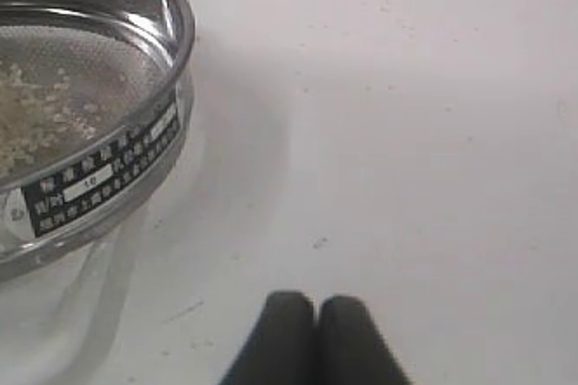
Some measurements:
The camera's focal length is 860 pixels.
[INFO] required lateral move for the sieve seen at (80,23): Left.
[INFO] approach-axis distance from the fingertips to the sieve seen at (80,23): 341 mm.
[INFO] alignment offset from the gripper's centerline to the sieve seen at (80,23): 119 mm to the left / 33 mm down.
